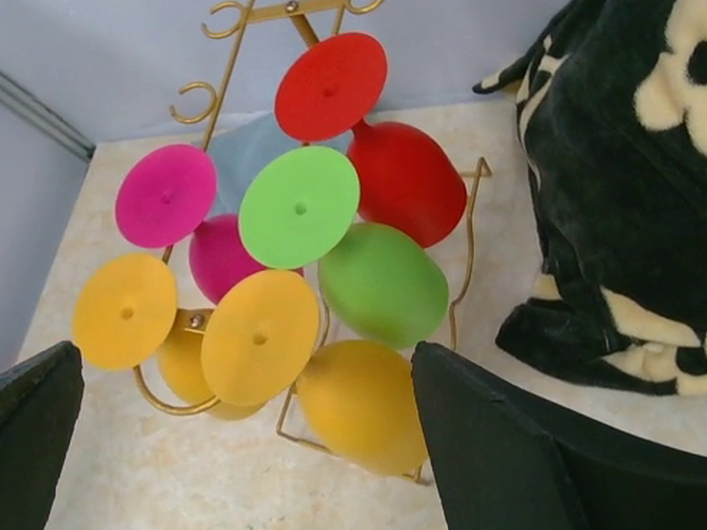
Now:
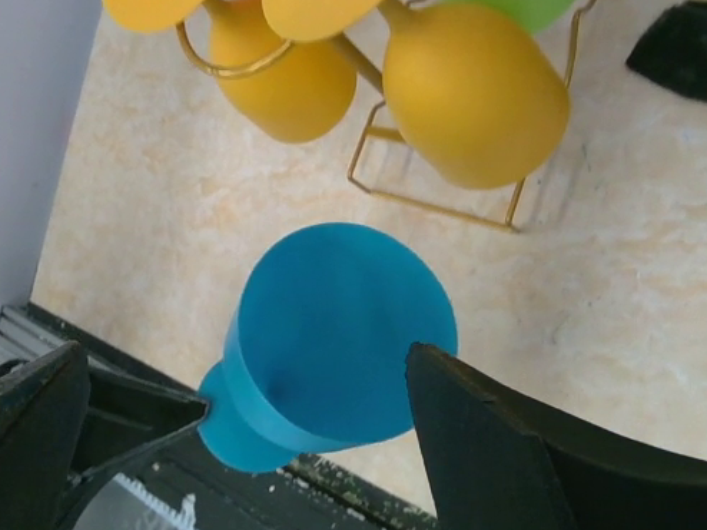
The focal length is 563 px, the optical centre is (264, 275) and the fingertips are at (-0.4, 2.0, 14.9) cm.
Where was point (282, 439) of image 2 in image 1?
out of view
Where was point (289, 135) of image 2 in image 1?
[224, 416]
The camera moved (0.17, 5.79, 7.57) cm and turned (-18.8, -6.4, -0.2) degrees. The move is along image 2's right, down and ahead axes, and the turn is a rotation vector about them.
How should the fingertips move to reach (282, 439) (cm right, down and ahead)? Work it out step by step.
Match in image 1: out of view, so can't triangulate
Estimated depth ≈ 20.2 cm
Right of the camera = (x − centre x) × depth / focal length = (282 − 264) × 20.2 / 563 = 0.6 cm
Down from the camera = (y − centre y) × depth / focal length = (439 − 275) × 20.2 / 563 = 5.9 cm
Offset = (right, down, depth) − fingertips = (0.6, 5.9, 20.2) − (-0.4, 2.0, 14.9) = (1.0, 3.9, 5.3) cm
Would the fingertips close on that exact spot? no
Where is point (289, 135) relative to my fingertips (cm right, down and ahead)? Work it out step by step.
Match in image 1: (224, 416)
Lens distortion: small
Without the rotation = (224, 416) rotated by (18.8, 6.4, 0.2) degrees = (288, 228)
Parallax in y = 228 − 135 = 93 px
Pixels from centre = 228 − 275 = -47 px
Depth = (focal length × move down − pixels from centre × move ahead) / parallax = (563 × 5.79 − (-47) × 7.57) / 93 = (3259.77 − (-355.79)) / 93 = 3615.56 / 93 = 38.9 cm
Right of the camera = (x − centre x) × depth / focal length = (289 − 264) × 38.9 / 563 = 1.7 cm
Down from the camera = (y − centre y) × depth / focal length = (135 − 275) × 38.9 / 563 = -9.7 cm
Offset = (right, down, depth) − fingertips = (1.7, -9.7, 38.9) − (-0.4, 2.0, 14.9) = (2.1, -11.7, 24.0) cm
Would the fingertips close on that exact spot? no
